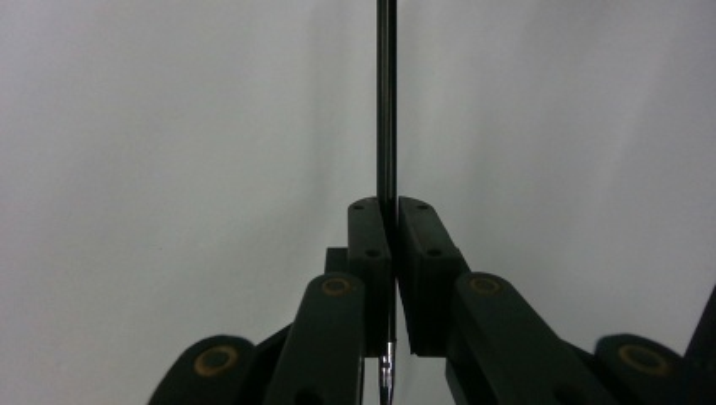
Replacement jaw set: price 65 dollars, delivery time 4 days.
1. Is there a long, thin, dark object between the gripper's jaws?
Yes, there is.
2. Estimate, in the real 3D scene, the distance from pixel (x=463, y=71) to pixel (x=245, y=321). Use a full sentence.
The real-world distance between pixel (x=463, y=71) and pixel (x=245, y=321) is approximately 12.4 centimeters.
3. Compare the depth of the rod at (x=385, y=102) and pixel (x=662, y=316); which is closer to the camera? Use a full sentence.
Between the rod at (x=385, y=102) and pixel (x=662, y=316), the one closer to the camera is the rod at (x=385, y=102).
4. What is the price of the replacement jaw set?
The replacement jaw set costs 65 dollars.
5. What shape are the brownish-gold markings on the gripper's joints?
The markings are ring-shaped.
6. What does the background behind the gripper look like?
It is a plain, pale grey surface with faint soft folds or shading.
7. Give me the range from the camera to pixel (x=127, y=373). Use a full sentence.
Looking through the camera, pixel (x=127, y=373) is about 13.0 centimeters away.
